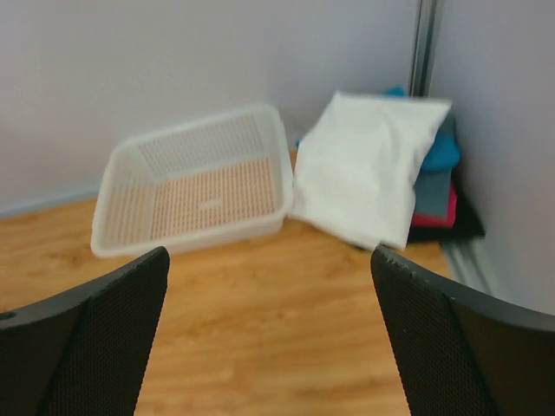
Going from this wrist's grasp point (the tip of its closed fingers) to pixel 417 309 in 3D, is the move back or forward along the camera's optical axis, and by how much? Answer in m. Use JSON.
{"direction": "back", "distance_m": 0.047}

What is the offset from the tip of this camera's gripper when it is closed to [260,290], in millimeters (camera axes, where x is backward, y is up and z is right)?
(-406, -119, -21)

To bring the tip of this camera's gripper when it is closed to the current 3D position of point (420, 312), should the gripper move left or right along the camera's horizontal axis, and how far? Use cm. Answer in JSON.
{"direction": "right", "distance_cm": 4.5}

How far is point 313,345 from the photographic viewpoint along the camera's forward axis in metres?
0.490

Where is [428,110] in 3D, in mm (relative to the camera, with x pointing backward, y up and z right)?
(-485, 140, 226)

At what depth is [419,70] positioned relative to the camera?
595 mm

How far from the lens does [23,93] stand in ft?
1.868

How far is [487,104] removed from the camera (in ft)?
1.405

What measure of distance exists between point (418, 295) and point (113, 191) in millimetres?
636

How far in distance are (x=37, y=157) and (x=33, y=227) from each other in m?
0.178

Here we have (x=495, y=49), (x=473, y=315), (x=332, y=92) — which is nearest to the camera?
(x=473, y=315)

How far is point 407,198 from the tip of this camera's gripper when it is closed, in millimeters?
357

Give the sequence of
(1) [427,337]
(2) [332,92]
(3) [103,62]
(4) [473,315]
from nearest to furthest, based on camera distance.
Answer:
(4) [473,315] → (1) [427,337] → (3) [103,62] → (2) [332,92]

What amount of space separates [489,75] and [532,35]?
8.6cm

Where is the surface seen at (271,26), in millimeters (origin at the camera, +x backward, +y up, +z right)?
(-523, 283, -3)

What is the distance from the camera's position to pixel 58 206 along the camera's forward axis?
0.777 metres

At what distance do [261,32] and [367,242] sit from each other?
366 mm

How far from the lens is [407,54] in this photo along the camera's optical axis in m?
0.580

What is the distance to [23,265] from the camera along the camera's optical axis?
2.308 ft

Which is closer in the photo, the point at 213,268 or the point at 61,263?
the point at 213,268

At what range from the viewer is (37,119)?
614 mm

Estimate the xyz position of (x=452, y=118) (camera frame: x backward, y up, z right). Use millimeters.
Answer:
(-535, 142, 287)

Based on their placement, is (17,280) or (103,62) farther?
(17,280)

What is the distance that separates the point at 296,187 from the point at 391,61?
29.0 cm

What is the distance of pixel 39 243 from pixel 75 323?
0.801 metres

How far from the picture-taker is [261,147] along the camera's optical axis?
698mm

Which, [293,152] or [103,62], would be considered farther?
[293,152]
